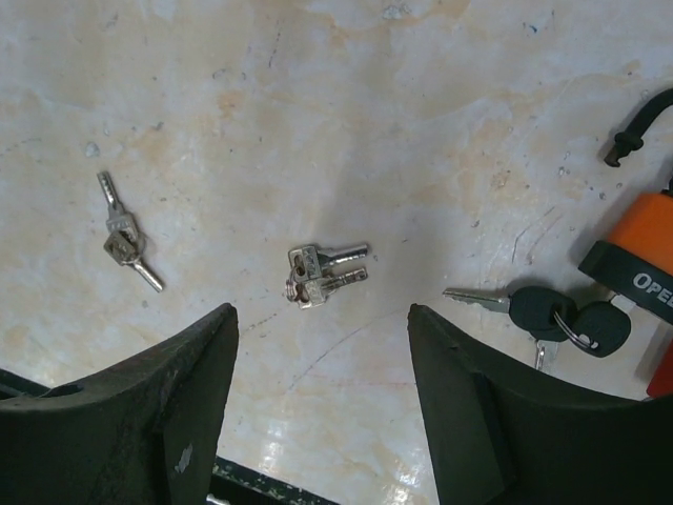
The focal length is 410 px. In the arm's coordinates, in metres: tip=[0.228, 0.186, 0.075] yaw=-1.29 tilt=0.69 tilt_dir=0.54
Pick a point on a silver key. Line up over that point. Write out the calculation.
Silver key: at (311, 262)
Going straight down, the gripper lands at: (352, 270)
Error right in the picture ≈ -0.021 m
Error up in the picture ≈ 0.003 m
Picture right, in the arm's axes = (cos(yaw), sin(yaw)) = (cos(-1.29), sin(-1.29)) = (0.277, -0.961)
Picture up, in the arm's axes = (-sin(yaw), cos(yaw)) = (0.961, 0.277)
Move = error right × picture right + error up × picture up = -0.021 × (0.277, -0.961) + 0.003 × (0.961, 0.277) = (-0.003, 0.021) m
Target = tip + move = (0.228, 0.186) + (-0.003, 0.021) = (0.225, 0.207) m
Length of the move = √((-0.003)² + 0.021²) = 0.021 m
Lined up to begin with (within 0.02 m)? 0.021 ≥ 0.02, so no
